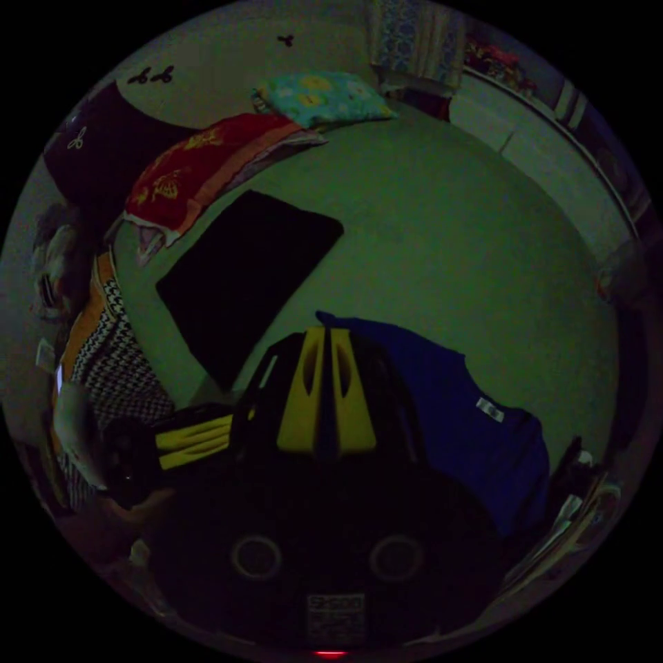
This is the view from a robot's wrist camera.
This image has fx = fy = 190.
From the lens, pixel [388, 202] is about 17 in away.
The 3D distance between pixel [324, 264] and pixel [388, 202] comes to 10 in.
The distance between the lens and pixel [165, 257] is 16 in.
